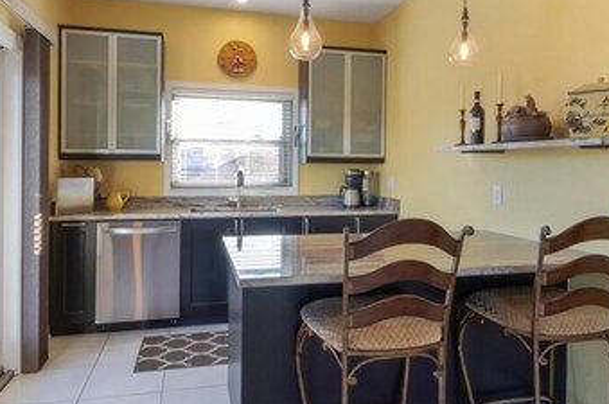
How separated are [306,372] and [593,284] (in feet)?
4.45

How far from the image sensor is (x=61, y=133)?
12.5 ft

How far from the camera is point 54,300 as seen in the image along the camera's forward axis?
3.68 metres

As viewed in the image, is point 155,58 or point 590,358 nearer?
point 590,358

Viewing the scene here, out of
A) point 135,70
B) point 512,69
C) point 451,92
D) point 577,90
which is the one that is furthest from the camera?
point 135,70

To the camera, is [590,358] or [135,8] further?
[135,8]

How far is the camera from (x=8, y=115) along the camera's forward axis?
114 inches

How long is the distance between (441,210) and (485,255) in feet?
4.66

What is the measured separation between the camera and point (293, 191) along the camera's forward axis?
4.62 metres

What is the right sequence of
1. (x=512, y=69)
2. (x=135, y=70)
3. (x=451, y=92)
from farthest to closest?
1. (x=135, y=70)
2. (x=451, y=92)
3. (x=512, y=69)

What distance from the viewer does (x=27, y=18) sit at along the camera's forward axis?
9.29ft

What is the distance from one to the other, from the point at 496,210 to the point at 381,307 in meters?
1.56

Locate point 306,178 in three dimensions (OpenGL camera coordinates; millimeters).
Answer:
(23, 242, -4635)

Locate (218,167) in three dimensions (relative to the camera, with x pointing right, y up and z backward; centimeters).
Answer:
(-81, 34, -450)

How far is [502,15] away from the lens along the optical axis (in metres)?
2.73

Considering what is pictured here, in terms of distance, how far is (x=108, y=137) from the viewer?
3917 millimetres

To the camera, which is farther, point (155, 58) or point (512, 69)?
point (155, 58)

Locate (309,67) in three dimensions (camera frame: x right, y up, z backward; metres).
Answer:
(0.05, 1.21, -4.19)

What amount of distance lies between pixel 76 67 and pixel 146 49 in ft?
1.84

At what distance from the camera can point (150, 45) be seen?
3941mm

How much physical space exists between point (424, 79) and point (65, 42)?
9.37 feet

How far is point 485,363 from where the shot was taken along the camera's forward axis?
2.26 meters

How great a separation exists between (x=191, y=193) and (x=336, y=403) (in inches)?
110
